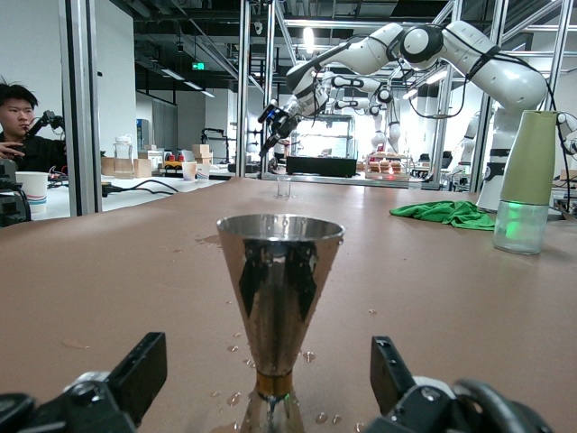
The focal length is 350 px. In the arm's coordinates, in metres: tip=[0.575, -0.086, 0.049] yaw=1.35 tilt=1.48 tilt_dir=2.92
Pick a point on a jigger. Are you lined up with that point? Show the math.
Jigger: at (280, 280)
Spot straight below the gripper: (268, 387)
Offset right in the image ≈ 0.005 m
Offset up in the image ≈ -0.020 m, after correcting for the viewing angle (in raw pixels, the point is above the landing spot)
Image right, in the arm's axes = (cos(yaw), sin(yaw)) = (cos(1.35), sin(1.35)) = (0.219, 0.976)
Image up, in the arm's axes = (-sin(yaw), cos(yaw)) = (-0.976, 0.219)
Move = offset right × image right + offset up × image up = 0.005 × (0.219, 0.976) + (-0.020) × (-0.976, 0.219) = (0.021, 0.000) m
Target = tip + move = (0.575, -0.086) + (0.021, 0.000) = (0.596, -0.086) m
Distance to move = √(0.021² + 0.000²) = 0.021 m
Lined up (within 0.02 m)? 0.021 ≥ 0.02, so no
